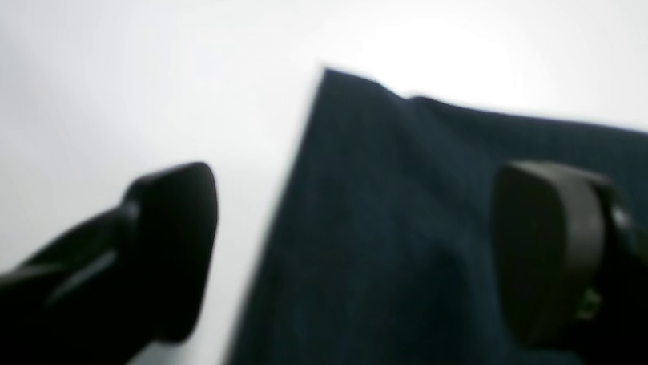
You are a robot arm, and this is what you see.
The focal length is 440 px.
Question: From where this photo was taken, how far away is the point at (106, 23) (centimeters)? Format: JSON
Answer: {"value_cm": 19.2}

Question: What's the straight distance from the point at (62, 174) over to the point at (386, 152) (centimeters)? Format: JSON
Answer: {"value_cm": 12.2}

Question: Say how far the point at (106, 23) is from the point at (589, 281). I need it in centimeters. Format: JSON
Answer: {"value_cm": 19.9}

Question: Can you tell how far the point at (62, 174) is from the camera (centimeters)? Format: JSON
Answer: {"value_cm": 17.1}

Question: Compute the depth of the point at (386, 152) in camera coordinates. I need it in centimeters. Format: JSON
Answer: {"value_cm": 16.5}

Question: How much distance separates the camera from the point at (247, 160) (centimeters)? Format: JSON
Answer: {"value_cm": 16.9}

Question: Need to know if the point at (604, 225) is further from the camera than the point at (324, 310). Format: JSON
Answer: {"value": false}

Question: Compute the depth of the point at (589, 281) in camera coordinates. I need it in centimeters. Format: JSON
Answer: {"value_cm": 7.1}

